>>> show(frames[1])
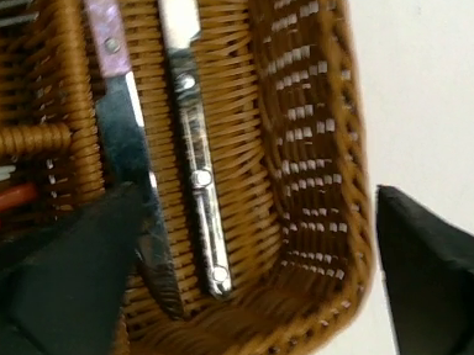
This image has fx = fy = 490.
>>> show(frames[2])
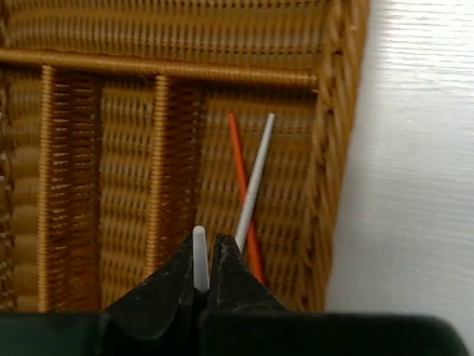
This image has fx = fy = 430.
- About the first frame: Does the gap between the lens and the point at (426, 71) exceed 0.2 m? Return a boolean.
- True
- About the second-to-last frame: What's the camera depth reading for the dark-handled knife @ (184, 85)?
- ~0.231 m
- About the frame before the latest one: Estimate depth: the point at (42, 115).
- ~0.190 m
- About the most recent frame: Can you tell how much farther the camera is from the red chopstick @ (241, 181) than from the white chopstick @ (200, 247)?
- ~0.149 m
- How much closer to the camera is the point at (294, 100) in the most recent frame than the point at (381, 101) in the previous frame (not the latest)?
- 0.065 m
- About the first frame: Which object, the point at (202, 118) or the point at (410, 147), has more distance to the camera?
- The point at (410, 147)
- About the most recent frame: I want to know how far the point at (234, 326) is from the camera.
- ~0.036 m
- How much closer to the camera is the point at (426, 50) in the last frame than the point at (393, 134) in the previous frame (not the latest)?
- 0.095 m
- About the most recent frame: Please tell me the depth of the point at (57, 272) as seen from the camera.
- ~0.301 m
